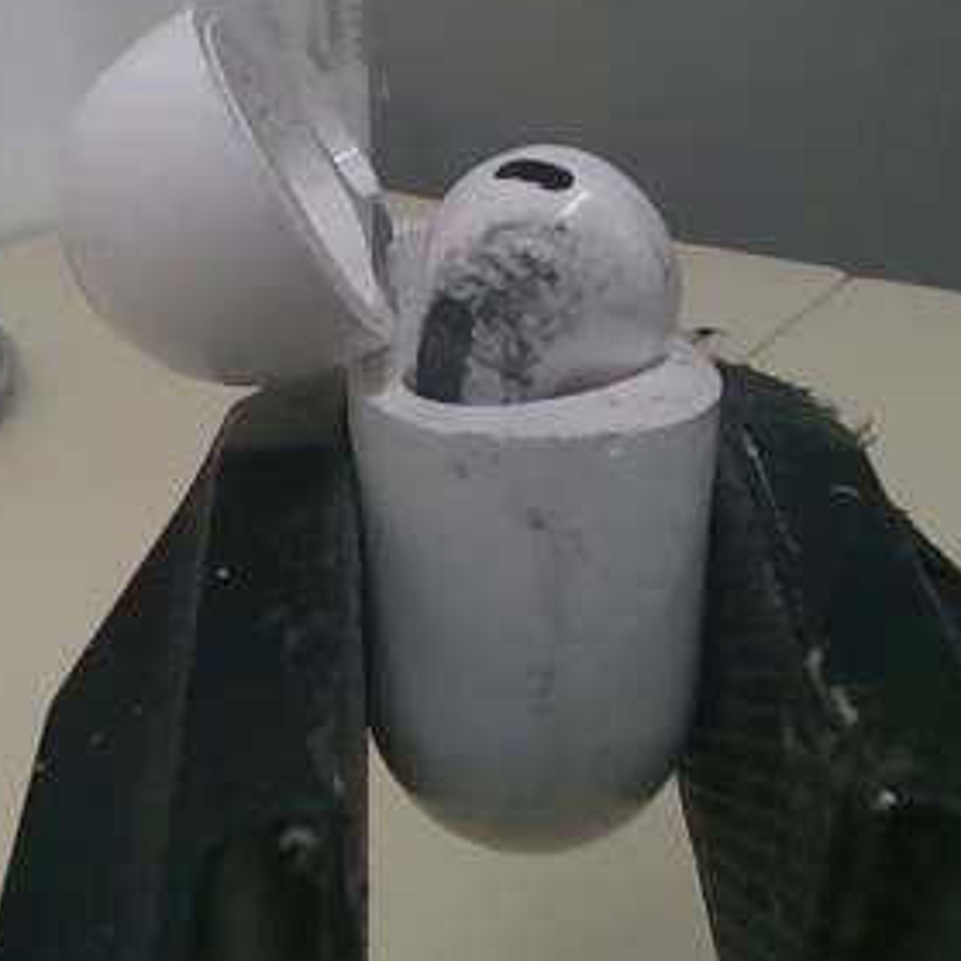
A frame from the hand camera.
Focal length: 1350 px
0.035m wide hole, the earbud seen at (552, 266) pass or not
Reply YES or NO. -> YES.
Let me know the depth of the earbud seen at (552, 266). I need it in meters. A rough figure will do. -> 0.07m.
